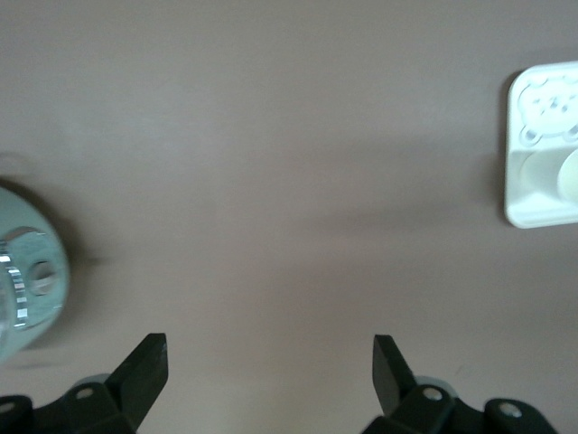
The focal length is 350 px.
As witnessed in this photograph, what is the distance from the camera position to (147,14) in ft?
1.433

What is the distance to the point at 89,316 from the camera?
1.711ft

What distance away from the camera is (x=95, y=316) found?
52.2 cm

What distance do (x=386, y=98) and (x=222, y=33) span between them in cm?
23.1

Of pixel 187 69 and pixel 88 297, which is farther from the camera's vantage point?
pixel 88 297

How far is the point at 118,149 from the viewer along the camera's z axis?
471mm

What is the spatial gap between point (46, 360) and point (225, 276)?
1.017ft

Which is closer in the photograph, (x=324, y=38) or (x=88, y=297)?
(x=324, y=38)

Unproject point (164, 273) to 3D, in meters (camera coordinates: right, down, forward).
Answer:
(-0.186, 0.077, 0.512)

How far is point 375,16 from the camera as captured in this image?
44.9 centimetres

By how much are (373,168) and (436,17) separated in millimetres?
209

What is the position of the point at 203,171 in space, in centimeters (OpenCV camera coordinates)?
(-12.1, -6.8, 48.2)

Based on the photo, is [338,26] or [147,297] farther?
[147,297]

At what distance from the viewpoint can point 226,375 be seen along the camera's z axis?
1.812 ft

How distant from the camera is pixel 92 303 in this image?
51.7cm

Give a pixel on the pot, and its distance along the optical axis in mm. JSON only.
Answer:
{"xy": [27, 281], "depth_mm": 397}

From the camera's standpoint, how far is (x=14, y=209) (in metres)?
0.433

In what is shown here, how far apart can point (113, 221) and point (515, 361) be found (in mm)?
666
